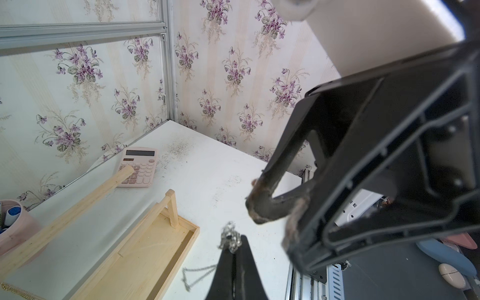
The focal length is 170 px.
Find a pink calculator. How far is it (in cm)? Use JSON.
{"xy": [137, 156], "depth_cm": 62.0}
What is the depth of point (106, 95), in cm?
58.1
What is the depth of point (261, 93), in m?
0.695
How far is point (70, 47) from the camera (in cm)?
44.7
